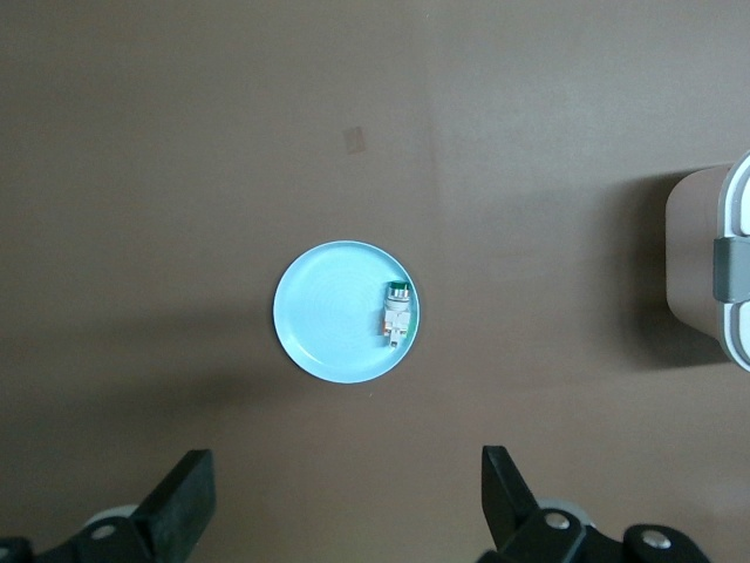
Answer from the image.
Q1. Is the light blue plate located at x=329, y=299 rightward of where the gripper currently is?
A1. No.

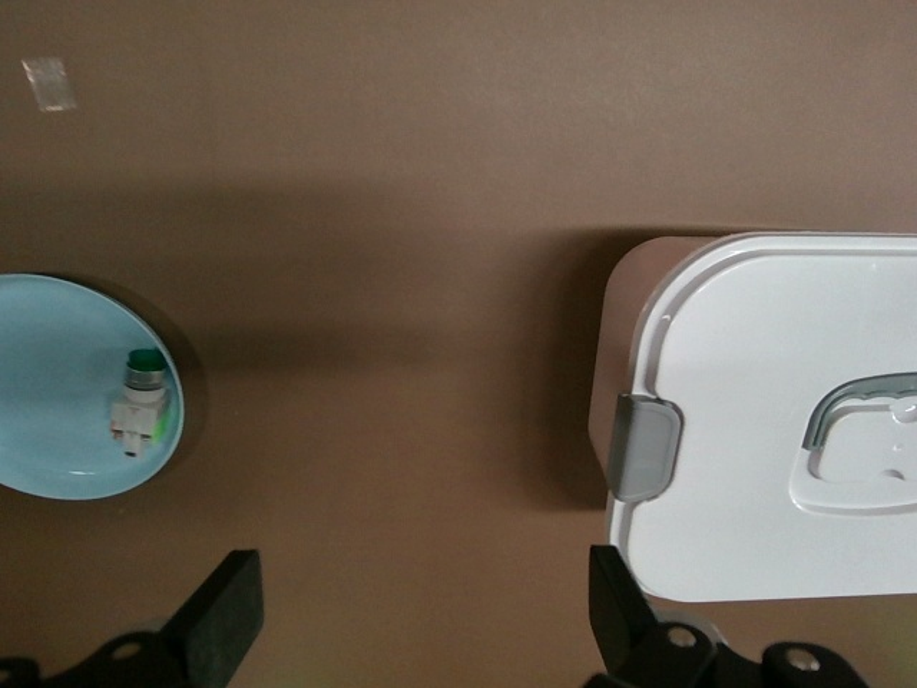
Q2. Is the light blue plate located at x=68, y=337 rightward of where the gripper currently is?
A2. No.

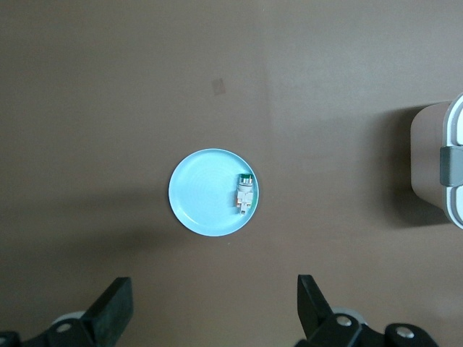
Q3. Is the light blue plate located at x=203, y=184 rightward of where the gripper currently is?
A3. No.

